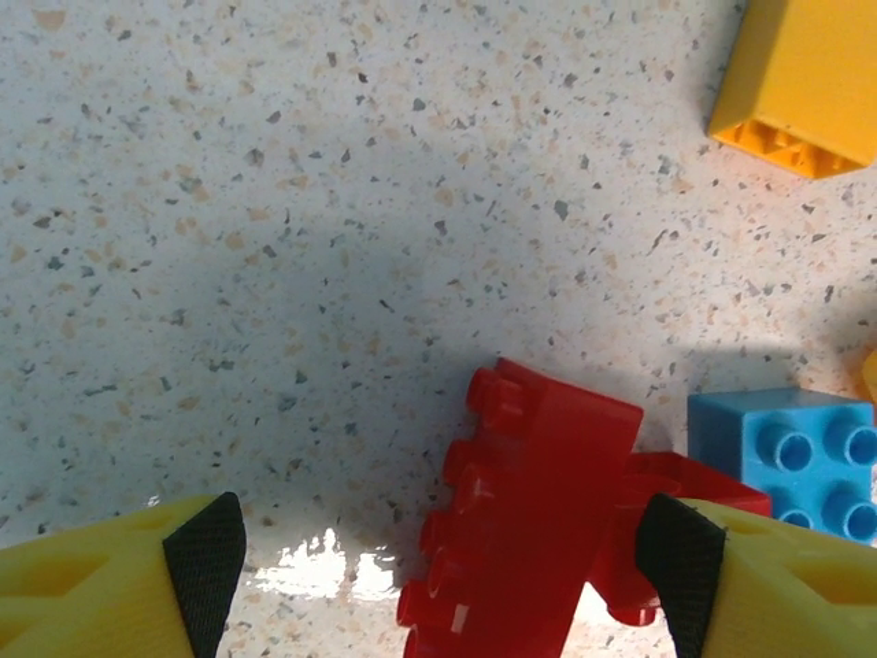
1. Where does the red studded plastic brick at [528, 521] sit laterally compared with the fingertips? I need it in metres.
It's 0.014 m to the right.
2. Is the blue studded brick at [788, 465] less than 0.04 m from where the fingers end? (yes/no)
no
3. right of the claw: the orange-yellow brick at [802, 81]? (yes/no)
yes
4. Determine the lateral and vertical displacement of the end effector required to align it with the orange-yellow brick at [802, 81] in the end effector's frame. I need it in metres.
Shift 0.074 m to the right and 0.069 m up.
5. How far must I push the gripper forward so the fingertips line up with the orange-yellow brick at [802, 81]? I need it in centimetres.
Something like 5.6 cm.
